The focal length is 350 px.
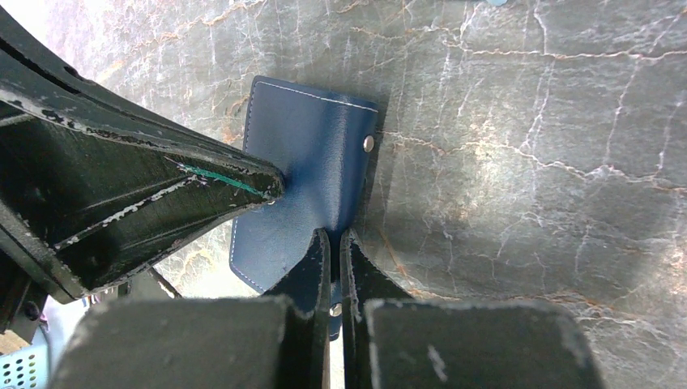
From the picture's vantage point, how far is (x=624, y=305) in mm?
97

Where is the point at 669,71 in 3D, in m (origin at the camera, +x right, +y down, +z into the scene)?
(0.083, -0.031, 0.088)

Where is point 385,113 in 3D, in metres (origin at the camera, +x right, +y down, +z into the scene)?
(0.018, -0.033, 0.142)

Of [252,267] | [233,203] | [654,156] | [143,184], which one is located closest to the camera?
[654,156]

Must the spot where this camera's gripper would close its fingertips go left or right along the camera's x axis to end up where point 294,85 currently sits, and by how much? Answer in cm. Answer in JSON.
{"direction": "left", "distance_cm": 1.8}

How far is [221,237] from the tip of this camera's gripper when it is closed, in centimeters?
11.2

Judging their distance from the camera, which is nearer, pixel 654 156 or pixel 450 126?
pixel 654 156

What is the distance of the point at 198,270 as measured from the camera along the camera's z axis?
0.25 meters

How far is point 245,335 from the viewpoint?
33 millimetres

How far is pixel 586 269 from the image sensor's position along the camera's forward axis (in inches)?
4.02

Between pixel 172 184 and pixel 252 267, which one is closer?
pixel 172 184

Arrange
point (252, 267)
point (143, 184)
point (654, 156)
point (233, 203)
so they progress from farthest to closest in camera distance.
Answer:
point (252, 267) > point (233, 203) > point (143, 184) > point (654, 156)

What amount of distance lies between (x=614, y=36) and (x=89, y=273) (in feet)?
0.58

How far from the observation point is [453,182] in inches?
4.97

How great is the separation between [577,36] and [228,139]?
0.589 ft

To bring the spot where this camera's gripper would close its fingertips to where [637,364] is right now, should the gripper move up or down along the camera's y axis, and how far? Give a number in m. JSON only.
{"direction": "down", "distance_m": 0.030}

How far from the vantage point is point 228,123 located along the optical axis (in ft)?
0.70

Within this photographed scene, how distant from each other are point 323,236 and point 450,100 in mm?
67

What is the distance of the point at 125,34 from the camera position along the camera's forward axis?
305 mm

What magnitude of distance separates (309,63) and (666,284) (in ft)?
0.50

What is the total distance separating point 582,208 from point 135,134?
138 millimetres

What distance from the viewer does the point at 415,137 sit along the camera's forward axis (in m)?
0.13

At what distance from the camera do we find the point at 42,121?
0.328 feet

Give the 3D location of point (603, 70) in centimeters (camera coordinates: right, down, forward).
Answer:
(7.2, -3.5, 9.6)

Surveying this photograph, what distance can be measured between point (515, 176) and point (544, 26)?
4.6 centimetres

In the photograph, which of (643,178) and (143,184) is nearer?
(643,178)

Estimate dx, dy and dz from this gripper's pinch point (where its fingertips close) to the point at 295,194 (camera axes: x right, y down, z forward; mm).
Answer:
(-19, -17, 5)
